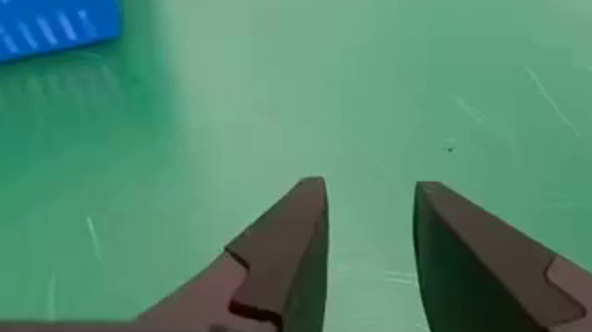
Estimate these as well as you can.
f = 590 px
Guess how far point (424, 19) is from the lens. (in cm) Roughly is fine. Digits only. 24
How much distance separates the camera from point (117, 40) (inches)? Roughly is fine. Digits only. 10
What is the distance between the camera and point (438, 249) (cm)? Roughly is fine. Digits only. 9
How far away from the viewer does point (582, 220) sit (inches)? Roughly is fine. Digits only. 7
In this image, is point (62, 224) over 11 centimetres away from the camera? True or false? true
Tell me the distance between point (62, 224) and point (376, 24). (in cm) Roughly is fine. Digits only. 14
